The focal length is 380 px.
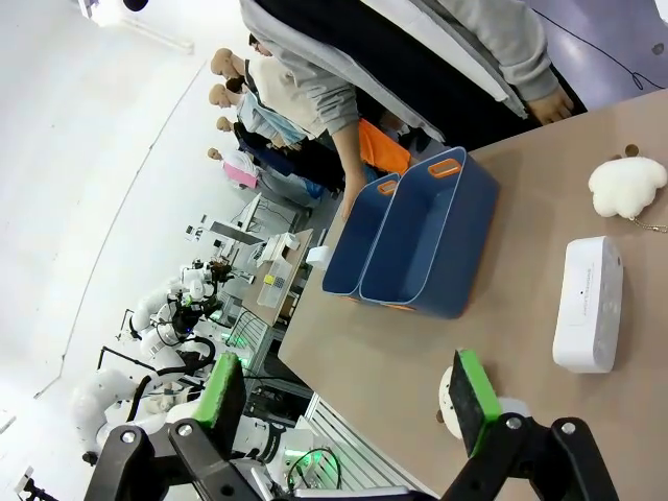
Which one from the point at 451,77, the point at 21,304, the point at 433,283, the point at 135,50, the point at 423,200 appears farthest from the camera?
the point at 135,50

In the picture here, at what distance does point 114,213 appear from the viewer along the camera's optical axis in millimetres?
4832

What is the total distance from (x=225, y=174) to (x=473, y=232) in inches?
200.98

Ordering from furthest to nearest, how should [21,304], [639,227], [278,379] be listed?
[21,304]
[278,379]
[639,227]

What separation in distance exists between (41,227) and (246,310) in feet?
12.79

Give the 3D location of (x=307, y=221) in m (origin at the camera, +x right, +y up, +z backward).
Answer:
(-0.387, 0.506, -5.243)

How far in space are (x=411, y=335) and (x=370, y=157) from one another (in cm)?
173.2

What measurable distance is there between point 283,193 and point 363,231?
4.30 m

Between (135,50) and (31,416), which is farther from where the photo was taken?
(135,50)

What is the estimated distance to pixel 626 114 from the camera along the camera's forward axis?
39.2 cm

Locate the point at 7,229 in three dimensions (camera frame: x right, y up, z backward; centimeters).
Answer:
(-469.5, 41.8, -396.1)

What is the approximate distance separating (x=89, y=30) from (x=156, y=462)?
282.50 inches

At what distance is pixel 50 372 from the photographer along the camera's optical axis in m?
4.13

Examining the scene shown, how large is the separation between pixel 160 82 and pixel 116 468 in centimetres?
655.2

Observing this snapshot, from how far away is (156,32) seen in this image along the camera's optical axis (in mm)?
4901

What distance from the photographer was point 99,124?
15.562 ft

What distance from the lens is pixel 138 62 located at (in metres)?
5.04

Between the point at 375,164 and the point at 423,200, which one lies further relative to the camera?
the point at 375,164

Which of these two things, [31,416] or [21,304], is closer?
[31,416]

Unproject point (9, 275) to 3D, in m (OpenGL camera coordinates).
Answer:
(-4.618, -0.238, -3.950)

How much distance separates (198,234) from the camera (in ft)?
13.65

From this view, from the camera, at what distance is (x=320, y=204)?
5088mm

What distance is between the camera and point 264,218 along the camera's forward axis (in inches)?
204.89
